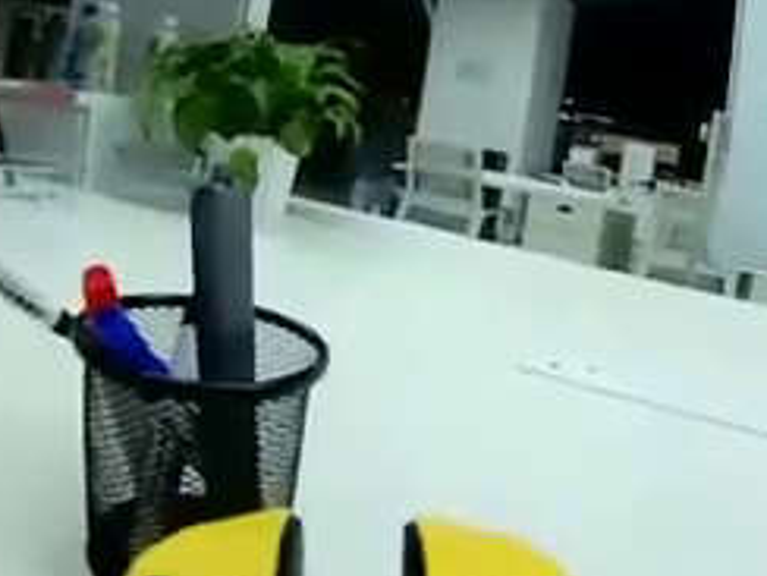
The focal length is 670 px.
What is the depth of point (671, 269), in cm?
288.4
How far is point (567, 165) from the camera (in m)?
5.361
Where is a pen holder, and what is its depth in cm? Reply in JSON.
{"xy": [187, 451], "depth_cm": 18.4}
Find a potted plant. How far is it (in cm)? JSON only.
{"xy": [249, 102], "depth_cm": 95.6}
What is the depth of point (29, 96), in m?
1.145
